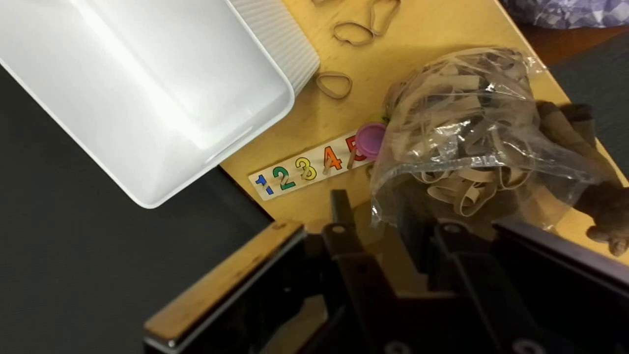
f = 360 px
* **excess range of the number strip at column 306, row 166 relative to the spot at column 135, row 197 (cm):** 9.9
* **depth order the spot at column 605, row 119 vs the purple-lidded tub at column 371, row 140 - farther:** spot at column 605, row 119
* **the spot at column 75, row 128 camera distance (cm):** 45.7
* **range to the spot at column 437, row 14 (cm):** 42.7
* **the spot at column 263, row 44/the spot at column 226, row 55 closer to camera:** spot at column 263, row 44
